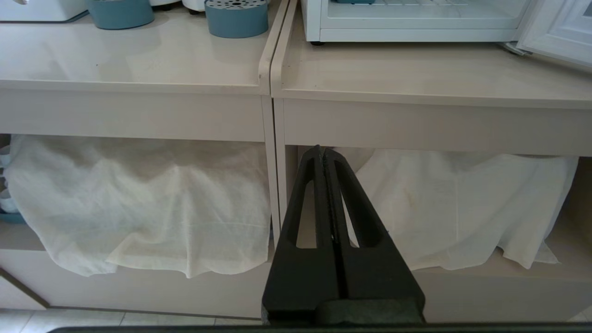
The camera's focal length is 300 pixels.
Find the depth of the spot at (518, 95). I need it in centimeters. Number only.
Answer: 40.9
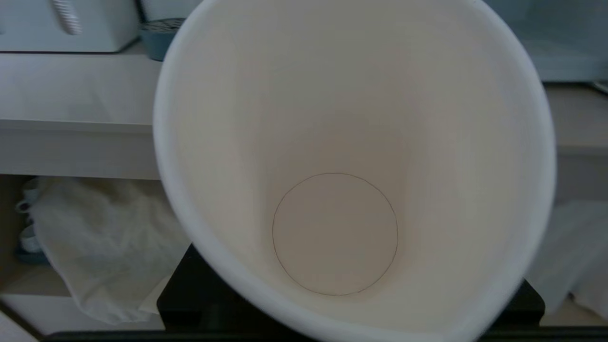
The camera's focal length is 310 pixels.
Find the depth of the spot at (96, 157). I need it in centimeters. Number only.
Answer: 44.3
